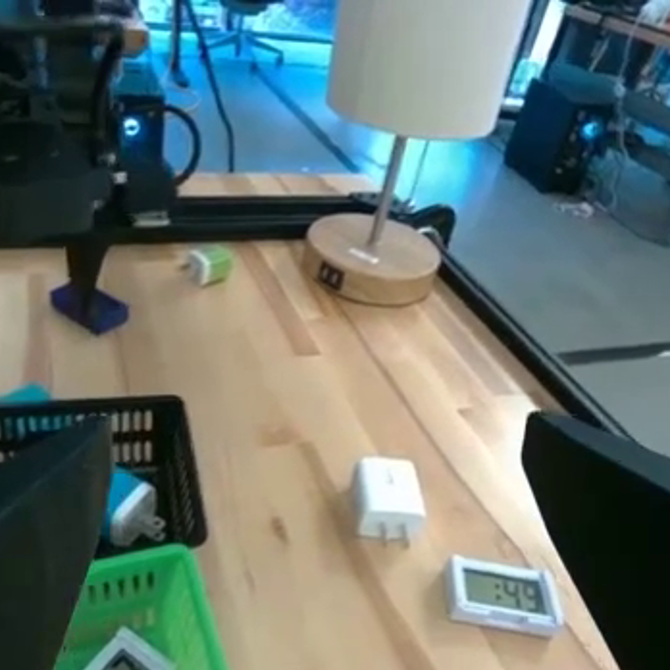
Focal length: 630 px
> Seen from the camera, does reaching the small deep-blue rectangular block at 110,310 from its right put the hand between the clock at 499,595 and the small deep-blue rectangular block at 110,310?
yes
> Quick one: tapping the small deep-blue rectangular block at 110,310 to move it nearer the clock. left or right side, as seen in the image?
left
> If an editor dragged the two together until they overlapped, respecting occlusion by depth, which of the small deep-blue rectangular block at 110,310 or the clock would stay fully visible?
the clock
